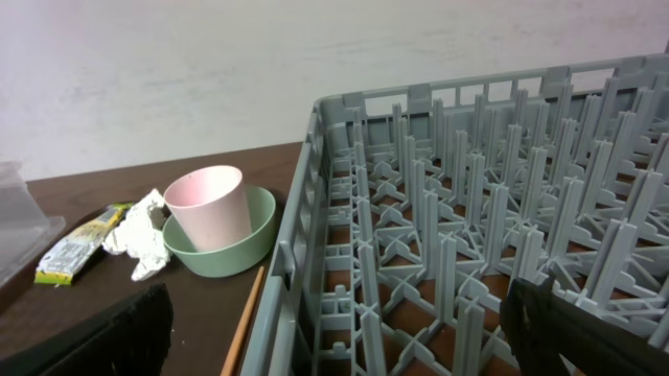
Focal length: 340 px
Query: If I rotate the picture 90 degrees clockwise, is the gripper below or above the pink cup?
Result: below
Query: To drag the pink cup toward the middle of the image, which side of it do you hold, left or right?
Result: right
